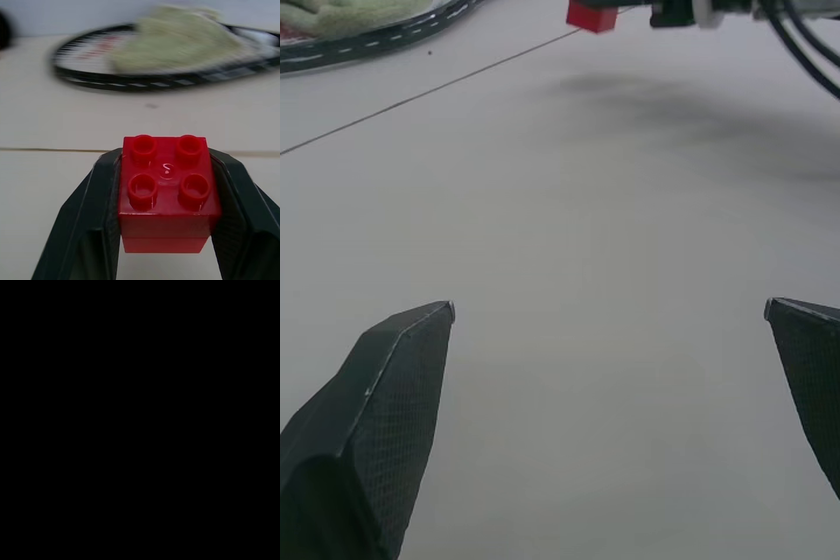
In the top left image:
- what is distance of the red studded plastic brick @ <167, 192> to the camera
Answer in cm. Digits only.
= 7.1
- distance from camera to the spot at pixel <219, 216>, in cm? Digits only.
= 6.7
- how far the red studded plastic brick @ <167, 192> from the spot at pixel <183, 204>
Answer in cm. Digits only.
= 0.6
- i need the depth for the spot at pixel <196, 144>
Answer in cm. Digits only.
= 8.0
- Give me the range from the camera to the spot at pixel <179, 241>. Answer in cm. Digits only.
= 8.1
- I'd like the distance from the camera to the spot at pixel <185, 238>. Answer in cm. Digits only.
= 7.9
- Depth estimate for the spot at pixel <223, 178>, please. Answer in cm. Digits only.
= 6.9
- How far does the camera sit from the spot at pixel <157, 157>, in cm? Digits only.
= 8.0
